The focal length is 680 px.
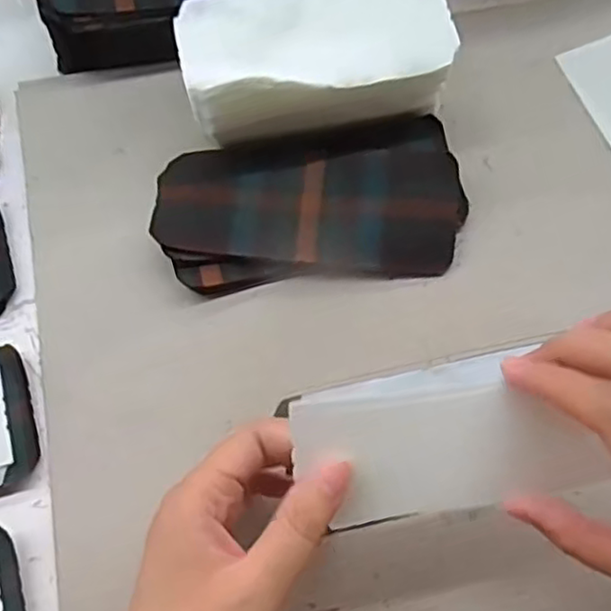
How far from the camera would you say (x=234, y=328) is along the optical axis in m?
0.371

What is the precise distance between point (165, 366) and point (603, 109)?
299 mm

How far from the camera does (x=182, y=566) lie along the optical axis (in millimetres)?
244

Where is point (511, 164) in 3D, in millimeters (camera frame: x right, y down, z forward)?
(121, -83, 400)

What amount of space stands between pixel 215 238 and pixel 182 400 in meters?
0.090

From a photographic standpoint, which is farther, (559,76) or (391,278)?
(559,76)

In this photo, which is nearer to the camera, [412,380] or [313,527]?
[313,527]

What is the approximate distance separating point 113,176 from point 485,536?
28.4 centimetres

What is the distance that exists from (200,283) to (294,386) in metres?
0.076

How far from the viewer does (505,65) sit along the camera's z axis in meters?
0.427

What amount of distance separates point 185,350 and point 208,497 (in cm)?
12.5

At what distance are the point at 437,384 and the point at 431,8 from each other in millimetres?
203

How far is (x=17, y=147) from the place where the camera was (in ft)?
1.368

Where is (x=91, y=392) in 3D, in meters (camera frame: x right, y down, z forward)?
(-0.113, 0.046, 0.359)

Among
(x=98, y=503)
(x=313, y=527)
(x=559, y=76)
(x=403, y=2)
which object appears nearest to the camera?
(x=313, y=527)

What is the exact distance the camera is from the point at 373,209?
0.379 metres

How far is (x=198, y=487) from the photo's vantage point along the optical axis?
0.259 m

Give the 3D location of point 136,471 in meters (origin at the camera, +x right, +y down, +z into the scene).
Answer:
(-0.086, 0.085, 0.346)

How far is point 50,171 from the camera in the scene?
0.408 metres

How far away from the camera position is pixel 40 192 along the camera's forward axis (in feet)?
1.321

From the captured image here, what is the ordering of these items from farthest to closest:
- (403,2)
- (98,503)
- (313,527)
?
(403,2)
(98,503)
(313,527)

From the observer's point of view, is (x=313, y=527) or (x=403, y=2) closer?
(x=313, y=527)

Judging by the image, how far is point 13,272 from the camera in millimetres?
384
